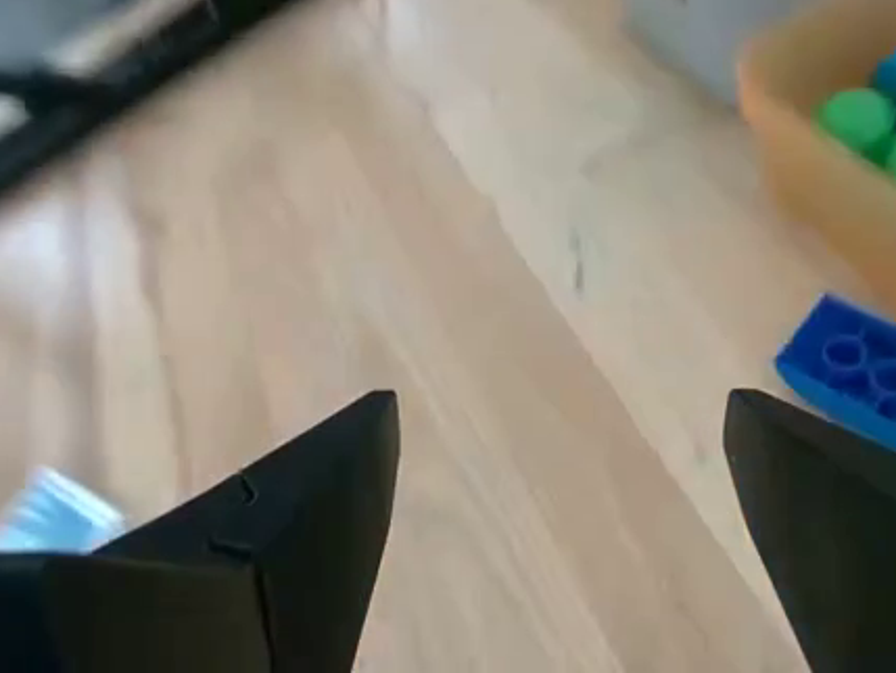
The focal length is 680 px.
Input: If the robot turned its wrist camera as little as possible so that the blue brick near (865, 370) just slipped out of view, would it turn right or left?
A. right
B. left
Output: B. left
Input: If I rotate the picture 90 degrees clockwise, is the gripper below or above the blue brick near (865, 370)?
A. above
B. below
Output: A. above
